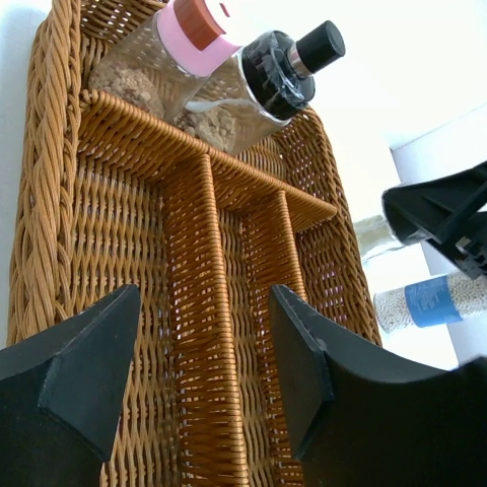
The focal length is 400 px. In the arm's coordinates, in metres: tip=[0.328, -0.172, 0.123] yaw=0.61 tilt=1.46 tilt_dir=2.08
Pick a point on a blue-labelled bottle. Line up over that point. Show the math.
Blue-labelled bottle: pixel (445, 298)
Spot straight below the gripper: (73, 351)
Gap right in the picture ~ 0.391 m
Gap up in the picture ~ 0.123 m
Picture right, in the arm's axes = (cos(yaw), sin(yaw)) = (cos(0.61), sin(0.61)) = (0.820, 0.573)
Picture up, in the arm's axes = (-sin(yaw), cos(yaw)) = (-0.573, 0.820)
Move = gap right * picture right + gap up * picture up = 0.391 * (0.820, 0.573) + 0.123 * (-0.573, 0.820) = (0.250, 0.325) m
Goal = tip + move = (0.328, -0.172) + (0.250, 0.325) = (0.578, 0.153) m
Distance to move = sqrt(0.250**2 + 0.325**2) = 0.410 m
Lined up before moving (within 0.02 m)? 0.410 >= 0.02, so no
